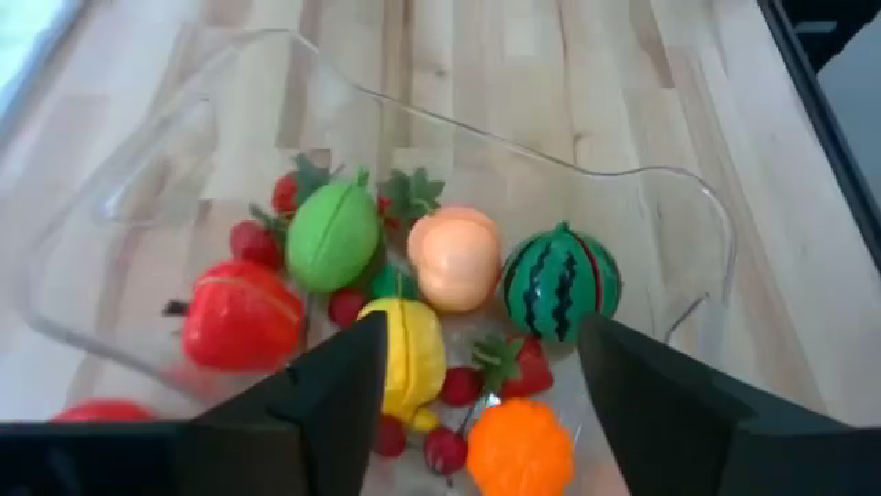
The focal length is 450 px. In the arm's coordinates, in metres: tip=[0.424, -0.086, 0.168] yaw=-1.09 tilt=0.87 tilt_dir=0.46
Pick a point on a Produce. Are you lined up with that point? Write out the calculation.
Produce: at (518, 463)
Where the gripper would land if lowered vertically: (455, 426)
Error right in the picture ≈ 0.026 m
Error up in the picture ≈ -0.021 m
Picture right, in the arm's axes = (cos(yaw), sin(yaw)) = (cos(-1.09), sin(-1.09)) = (0.462, -0.887)
Picture up, in the arm's axes = (-sin(yaw), cos(yaw)) = (0.887, 0.462)
Move = error right × picture right + error up × picture up = 0.026 × (0.462, -0.887) + (-0.021) × (0.887, 0.462) = (-0.007, -0.033) m
Goal = tip + move = (0.424, -0.086) + (-0.007, -0.033) = (0.417, -0.119) m
Distance to move = √((-0.007)² + (-0.033)²) = 0.034 m
Lined up (within 0.02 m)? 0.034 ≥ 0.02, so no
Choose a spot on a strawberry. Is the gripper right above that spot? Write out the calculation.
Strawberry: at (463, 380)
Where the gripper would land if lowered vertically: (455, 426)
Error right in the picture ≈ 0.003 m
Error up in the picture ≈ 0.021 m
Picture right, in the arm's axes = (cos(yaw), sin(yaw)) = (cos(-1.09), sin(-1.09)) = (0.462, -0.887)
Picture up, in the arm's axes = (-sin(yaw), cos(yaw)) = (0.887, 0.462)
Move = error right × picture right + error up × picture up = 0.003 × (0.462, -0.887) + 0.021 × (0.887, 0.462) = (0.020, 0.007) m
Goal = tip + move = (0.424, -0.086) + (0.020, 0.007) = (0.444, -0.079) m
Distance to move = √(0.020² + 0.007²) = 0.021 m
Lined up (within 0.02 m)? 0.021 ≥ 0.02, so no
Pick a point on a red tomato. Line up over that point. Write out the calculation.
Red tomato: at (102, 408)
Where the gripper would land if lowered vertically: (455, 426)
Error right in the picture ≈ -0.173 m
Error up in the picture ≈ 0.003 m
Picture right, in the arm's axes = (cos(yaw), sin(yaw)) = (cos(-1.09), sin(-1.09)) = (0.462, -0.887)
Picture up, in the arm's axes = (-sin(yaw), cos(yaw)) = (0.887, 0.462)
Move = error right × picture right + error up × picture up = -0.173 × (0.462, -0.887) + 0.003 × (0.887, 0.462) = (-0.077, 0.155) m
Goal = tip + move = (0.424, -0.086) + (-0.077, 0.155) = (0.347, 0.069) m
Distance to move = √((-0.077)² + 0.155²) = 0.173 m
Already lined up (within 0.02 m)? 0.173 ≥ 0.02, so no
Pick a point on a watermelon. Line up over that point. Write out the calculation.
Watermelon: at (560, 276)
Where the gripper would land if lowered vertically: (455, 426)
Error right in the picture ≈ 0.049 m
Error up in the picture ≈ 0.062 m
Picture right, in the arm's axes = (cos(yaw), sin(yaw)) = (cos(-1.09), sin(-1.09)) = (0.462, -0.887)
Picture up, in the arm's axes = (-sin(yaw), cos(yaw)) = (0.887, 0.462)
Move = error right × picture right + error up × picture up = 0.049 × (0.462, -0.887) + 0.062 × (0.887, 0.462) = (0.078, -0.015) m
Goal = tip + move = (0.424, -0.086) + (0.078, -0.015) = (0.502, -0.101) m
Distance to move = √(0.078² + (-0.015)²) = 0.079 m
Already lined up (within 0.02 m)? 0.079 ≥ 0.02, so no
